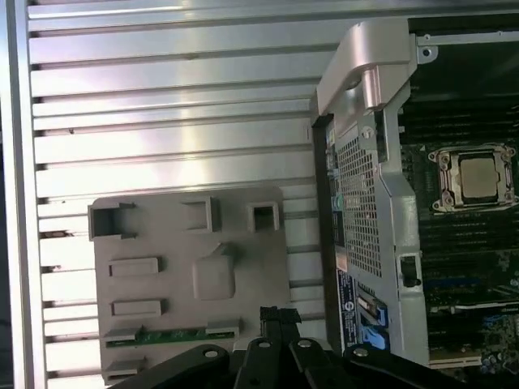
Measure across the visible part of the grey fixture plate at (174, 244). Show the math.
Physical size ≈ 21.6 cm
Opposite edges: (97, 289), (288, 273)
Apparent size = √((288 − 97)² + (289 − 273)²) = 192 px
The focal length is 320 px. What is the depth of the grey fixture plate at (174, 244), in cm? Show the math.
Depth = focal length × physical size / apparent size = 320 × 21.6 / 192 = 36.0 cm
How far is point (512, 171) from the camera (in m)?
0.364
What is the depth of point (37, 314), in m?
0.363
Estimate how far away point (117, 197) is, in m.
0.366
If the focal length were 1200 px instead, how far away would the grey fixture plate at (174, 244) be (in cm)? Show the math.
Depth = focal length × physical size / apparent size = 1200 × 21.6 / 192 = 135.0 cm
